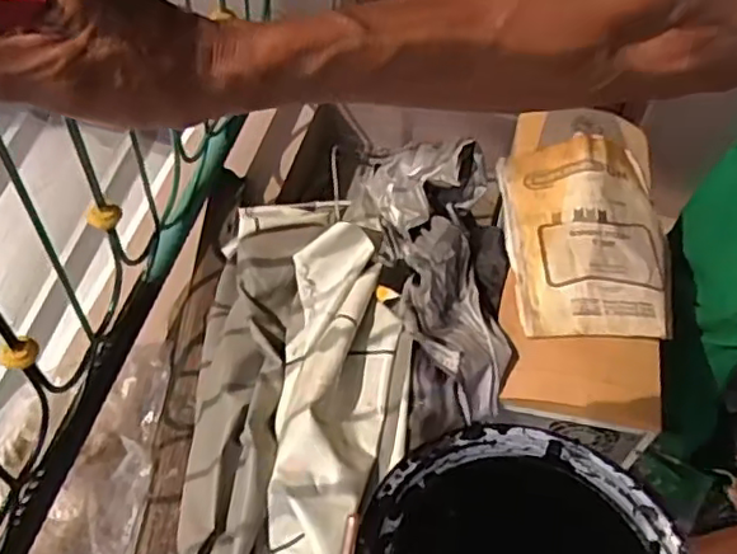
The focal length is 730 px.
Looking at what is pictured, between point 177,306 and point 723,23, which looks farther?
point 177,306

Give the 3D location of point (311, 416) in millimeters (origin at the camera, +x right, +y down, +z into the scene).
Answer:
(-63, 155, 816)

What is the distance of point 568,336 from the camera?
827 mm

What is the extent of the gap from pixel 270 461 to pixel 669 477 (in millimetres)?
618

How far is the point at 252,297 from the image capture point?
1033 mm

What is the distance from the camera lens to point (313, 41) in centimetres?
30.1

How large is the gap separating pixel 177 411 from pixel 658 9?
34.99 inches

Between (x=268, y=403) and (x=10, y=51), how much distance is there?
726 millimetres

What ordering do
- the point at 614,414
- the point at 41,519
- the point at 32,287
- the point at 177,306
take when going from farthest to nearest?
the point at 32,287
the point at 177,306
the point at 41,519
the point at 614,414

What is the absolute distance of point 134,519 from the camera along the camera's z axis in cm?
95.7

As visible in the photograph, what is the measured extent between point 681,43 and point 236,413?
0.706 meters

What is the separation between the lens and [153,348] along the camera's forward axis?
1.135 meters

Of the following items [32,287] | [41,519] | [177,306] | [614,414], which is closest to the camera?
[614,414]

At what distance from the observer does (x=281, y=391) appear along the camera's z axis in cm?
93.7

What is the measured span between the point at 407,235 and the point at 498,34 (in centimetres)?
71.7

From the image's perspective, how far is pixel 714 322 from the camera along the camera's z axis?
0.971 metres

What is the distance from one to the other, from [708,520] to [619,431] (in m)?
0.393

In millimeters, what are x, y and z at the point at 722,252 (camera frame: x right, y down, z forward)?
(563, -39, 1162)

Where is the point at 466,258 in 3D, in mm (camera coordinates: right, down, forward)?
(122, -23, 902)

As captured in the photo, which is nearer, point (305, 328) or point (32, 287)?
point (305, 328)

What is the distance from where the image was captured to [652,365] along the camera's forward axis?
0.823 metres

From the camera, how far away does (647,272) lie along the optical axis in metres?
0.877

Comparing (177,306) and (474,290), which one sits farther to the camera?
(177,306)
